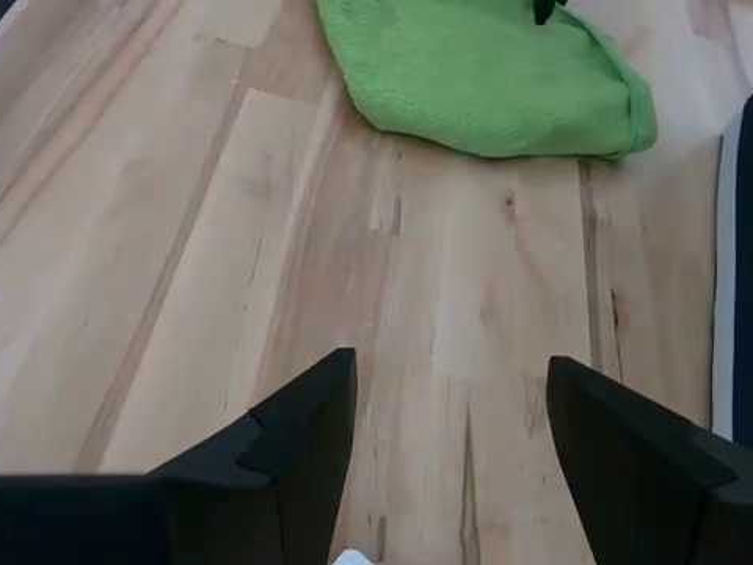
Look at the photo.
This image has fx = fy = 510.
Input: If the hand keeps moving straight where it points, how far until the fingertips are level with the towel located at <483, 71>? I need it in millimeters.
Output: 274 mm
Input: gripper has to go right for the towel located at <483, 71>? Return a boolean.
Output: true
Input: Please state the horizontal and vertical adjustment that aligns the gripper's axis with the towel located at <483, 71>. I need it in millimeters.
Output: right 41 mm, then up 70 mm
